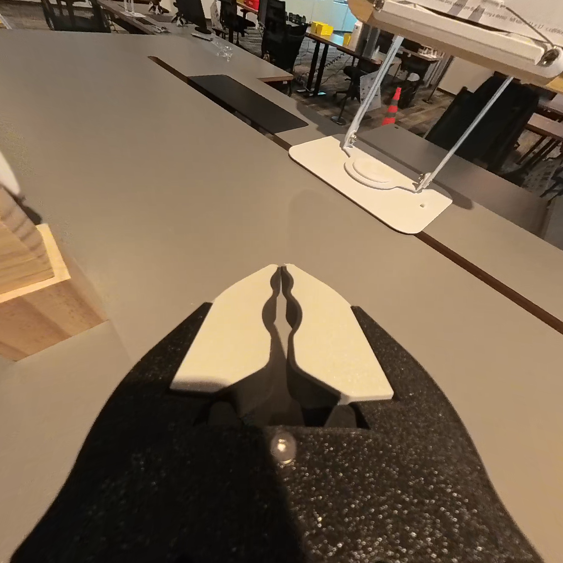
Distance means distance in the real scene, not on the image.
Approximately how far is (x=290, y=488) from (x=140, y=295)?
7.11 inches

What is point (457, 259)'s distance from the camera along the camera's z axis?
0.284m

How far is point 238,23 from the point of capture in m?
4.045

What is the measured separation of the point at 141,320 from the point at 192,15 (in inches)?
180.43

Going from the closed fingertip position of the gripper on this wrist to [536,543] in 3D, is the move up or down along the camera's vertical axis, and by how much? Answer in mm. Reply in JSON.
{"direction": "down", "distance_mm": 162}

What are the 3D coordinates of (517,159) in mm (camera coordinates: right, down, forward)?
(3773, -1960, 3782)

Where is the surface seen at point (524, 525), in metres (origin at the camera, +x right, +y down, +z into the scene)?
(0.144, 0.145, 0.140)

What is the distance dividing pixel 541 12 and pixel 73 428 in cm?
49.5

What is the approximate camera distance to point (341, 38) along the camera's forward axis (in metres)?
3.656

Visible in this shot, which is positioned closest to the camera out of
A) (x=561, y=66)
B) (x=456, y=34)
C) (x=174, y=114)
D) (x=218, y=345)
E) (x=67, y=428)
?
(x=218, y=345)

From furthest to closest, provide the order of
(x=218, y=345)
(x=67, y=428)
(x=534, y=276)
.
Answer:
(x=534, y=276), (x=67, y=428), (x=218, y=345)

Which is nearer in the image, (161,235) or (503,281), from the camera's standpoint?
(161,235)

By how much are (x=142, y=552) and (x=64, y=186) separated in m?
0.312

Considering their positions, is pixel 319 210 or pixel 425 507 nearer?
pixel 425 507

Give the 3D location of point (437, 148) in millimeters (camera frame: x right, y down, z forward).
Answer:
(1161, -987, 1752)

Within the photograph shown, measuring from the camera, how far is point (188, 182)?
276 mm

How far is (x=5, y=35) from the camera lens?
0.430 m

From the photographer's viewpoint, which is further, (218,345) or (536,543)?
(536,543)

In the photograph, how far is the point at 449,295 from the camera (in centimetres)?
24.2

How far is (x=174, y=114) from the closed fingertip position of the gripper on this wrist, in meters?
0.376

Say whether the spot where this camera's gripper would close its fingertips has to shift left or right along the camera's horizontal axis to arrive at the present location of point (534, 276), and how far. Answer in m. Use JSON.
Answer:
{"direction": "right", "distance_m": 0.306}

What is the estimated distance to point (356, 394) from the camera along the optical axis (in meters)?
0.062

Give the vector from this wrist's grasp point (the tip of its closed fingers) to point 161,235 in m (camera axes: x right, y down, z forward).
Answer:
(-0.112, -0.032, 0.079)

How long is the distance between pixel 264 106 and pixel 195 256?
15.57 inches

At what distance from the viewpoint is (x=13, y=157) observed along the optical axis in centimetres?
24.8

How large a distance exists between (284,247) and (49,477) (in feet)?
0.712

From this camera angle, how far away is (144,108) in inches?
14.20
